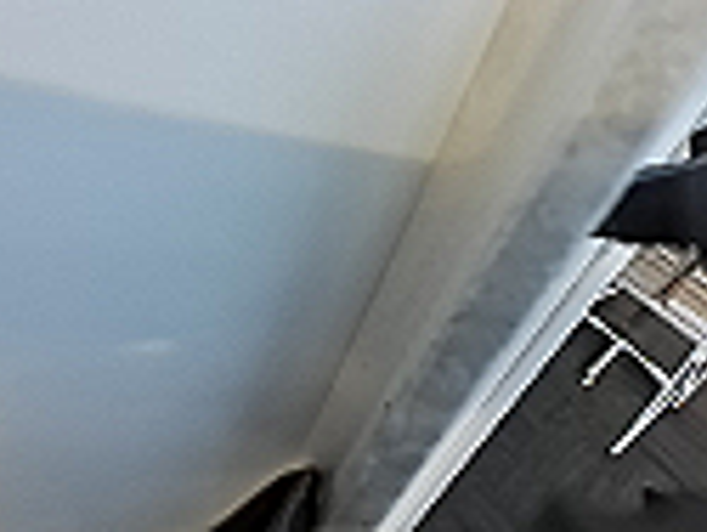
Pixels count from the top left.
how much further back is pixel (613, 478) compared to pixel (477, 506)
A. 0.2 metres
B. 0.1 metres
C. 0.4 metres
A. 0.2 metres
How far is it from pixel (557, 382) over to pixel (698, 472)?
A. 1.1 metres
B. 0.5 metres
B. 0.5 metres
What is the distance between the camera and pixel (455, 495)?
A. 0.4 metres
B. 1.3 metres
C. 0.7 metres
B. 1.3 metres
